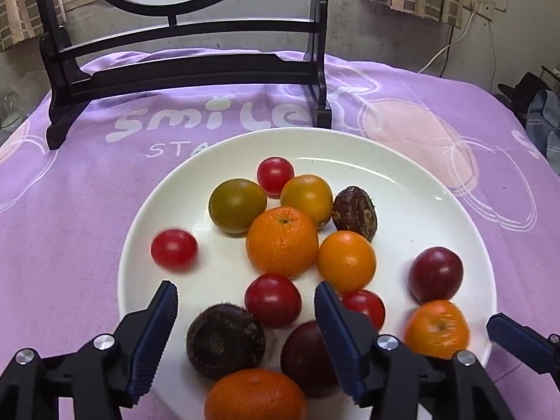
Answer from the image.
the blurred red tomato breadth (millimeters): 31
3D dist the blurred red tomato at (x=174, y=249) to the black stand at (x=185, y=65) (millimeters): 254
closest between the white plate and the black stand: white plate
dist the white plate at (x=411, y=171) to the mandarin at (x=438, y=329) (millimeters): 144
